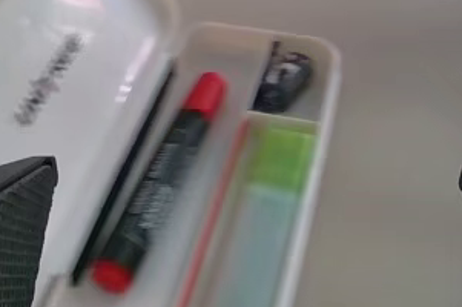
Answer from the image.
How far apart are the red marker located at (152, 198) and the bright green cap located at (281, 160) in real space, point to point in cm? Number only.

6.1

